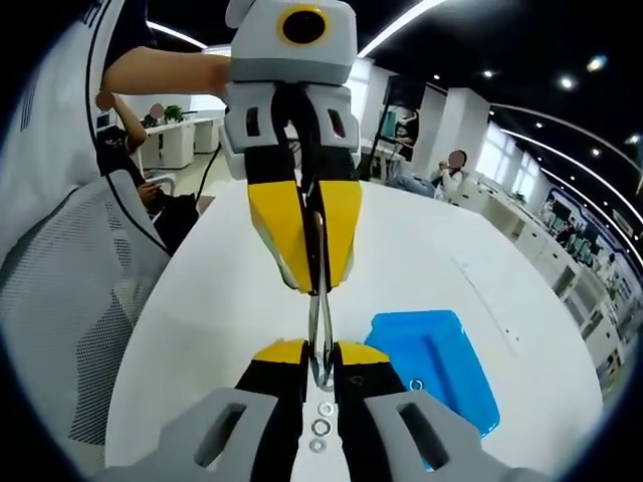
From the camera, how far is the surface at (403, 314) (cm)?
21.1 cm
Quick one: depth of the surface at (428, 142) (cm)?
393.6 cm
So how far away from us is the surface at (276, 136) in this picture (cm)?
9.2 cm
